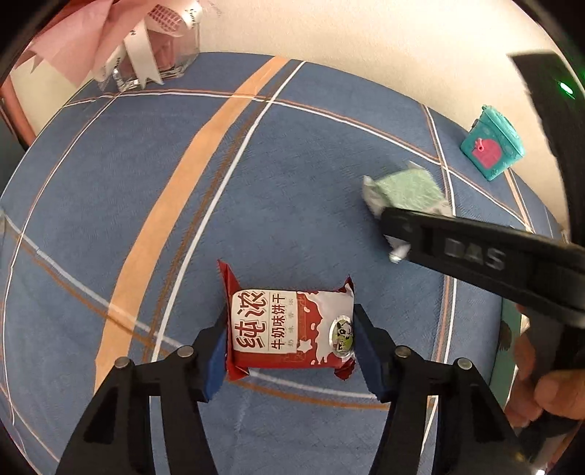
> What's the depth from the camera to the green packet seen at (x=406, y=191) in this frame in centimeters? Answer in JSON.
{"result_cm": 13.9}
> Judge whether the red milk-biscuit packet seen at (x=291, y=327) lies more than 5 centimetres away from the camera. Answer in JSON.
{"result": true}
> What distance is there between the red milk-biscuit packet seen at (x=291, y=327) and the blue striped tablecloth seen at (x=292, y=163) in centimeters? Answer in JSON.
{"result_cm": 12.1}
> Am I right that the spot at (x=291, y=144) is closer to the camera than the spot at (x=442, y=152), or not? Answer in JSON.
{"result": true}
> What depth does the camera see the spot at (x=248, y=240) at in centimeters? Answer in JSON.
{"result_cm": 13.9}
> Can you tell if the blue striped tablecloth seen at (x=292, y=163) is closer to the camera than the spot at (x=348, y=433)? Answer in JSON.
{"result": false}
